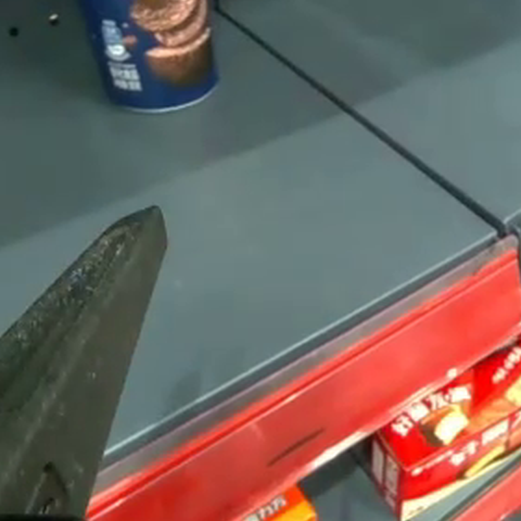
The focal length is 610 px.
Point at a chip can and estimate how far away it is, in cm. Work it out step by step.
Location: (147, 12)
Endpoints: (86, 22), (209, 10)
Size in pixels = sqrt((209 - 86)**2 + (22 - 10)**2) = 124 px
Real size ~ 5.8 cm
Distance = focal length * real size / size in pixels = 610 * 5.8 / 124 = 28.5 cm
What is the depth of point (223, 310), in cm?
23.2
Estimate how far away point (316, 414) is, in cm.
23.0
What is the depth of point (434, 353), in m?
0.260
